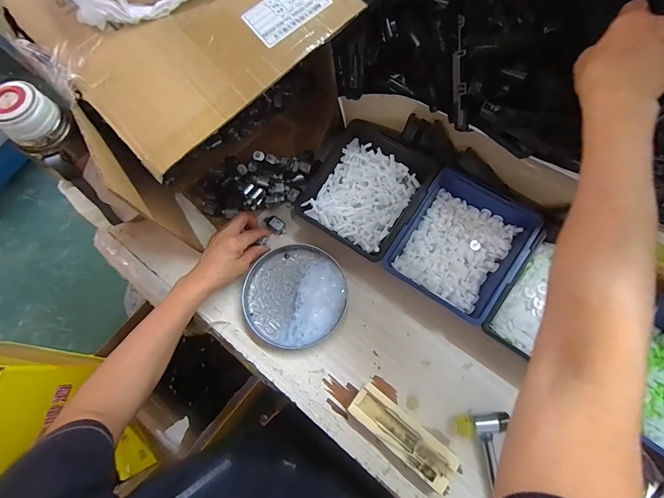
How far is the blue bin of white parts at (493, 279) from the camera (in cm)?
45.2
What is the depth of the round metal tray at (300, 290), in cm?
46.3
